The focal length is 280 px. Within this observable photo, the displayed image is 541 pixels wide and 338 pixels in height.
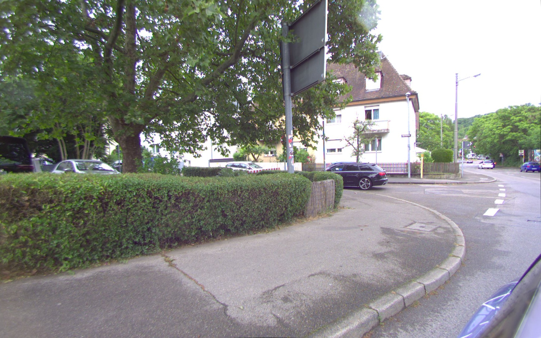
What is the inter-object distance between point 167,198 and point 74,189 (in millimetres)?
1117

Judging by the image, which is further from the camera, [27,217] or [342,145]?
[342,145]

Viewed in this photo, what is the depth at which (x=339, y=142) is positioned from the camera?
2778 cm

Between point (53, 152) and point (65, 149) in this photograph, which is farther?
point (53, 152)

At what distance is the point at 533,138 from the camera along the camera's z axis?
50390 millimetres

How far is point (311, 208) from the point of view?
681 centimetres

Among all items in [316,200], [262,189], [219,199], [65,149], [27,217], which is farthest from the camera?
[65,149]

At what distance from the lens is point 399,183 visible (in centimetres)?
1891

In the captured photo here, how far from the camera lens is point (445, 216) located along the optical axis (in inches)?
290

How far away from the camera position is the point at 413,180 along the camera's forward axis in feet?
63.0

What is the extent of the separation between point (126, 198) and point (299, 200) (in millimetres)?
3612

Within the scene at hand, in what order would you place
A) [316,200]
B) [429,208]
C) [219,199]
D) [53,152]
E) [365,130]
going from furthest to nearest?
[365,130], [53,152], [429,208], [316,200], [219,199]

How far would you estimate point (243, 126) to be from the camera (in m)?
10.2

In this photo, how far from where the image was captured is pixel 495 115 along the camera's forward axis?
62974mm

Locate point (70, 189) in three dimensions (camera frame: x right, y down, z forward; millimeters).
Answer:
(-2268, 261, 3227)

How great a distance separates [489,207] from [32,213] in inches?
457

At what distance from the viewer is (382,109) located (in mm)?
25617

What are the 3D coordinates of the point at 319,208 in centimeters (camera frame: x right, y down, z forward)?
(134, 104, 715)

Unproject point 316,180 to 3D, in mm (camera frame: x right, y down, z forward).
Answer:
(1442, 408, 8159)

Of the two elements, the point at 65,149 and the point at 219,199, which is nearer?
the point at 219,199

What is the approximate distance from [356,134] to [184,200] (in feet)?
70.5

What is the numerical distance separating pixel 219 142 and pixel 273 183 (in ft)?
27.1

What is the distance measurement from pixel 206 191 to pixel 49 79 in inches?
199
